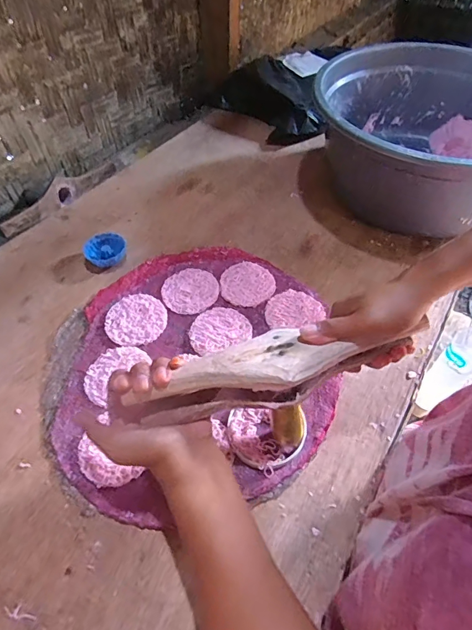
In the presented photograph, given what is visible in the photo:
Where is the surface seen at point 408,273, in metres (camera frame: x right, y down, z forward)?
(0.165, -0.040, 0.379)

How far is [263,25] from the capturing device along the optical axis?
1207 mm

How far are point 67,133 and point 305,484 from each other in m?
0.832

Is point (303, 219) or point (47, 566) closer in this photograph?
point (47, 566)

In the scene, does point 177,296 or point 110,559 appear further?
point 177,296

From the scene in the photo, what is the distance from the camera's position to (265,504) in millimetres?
437

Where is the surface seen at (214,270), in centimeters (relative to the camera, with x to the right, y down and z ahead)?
(-3.2, -7.1, 62.8)

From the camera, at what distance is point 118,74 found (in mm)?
895

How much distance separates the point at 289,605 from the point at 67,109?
0.918m

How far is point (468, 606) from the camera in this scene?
20.9 centimetres

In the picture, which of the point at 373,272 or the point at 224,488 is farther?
the point at 373,272

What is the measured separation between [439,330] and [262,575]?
39.6 centimetres

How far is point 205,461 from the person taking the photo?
1.237 feet

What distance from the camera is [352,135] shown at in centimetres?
55.7

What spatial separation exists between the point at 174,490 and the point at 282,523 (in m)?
0.130

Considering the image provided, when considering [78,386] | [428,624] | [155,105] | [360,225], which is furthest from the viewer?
[155,105]

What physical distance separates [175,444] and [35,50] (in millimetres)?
766

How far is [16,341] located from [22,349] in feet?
0.057

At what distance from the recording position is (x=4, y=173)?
803mm

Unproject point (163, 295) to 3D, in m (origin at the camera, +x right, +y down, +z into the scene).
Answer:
(-0.103, -0.030, 0.598)

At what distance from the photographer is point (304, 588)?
0.395 metres

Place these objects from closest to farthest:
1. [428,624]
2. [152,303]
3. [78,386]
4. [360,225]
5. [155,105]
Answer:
1. [428,624]
2. [78,386]
3. [152,303]
4. [360,225]
5. [155,105]

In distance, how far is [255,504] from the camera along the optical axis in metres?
0.435
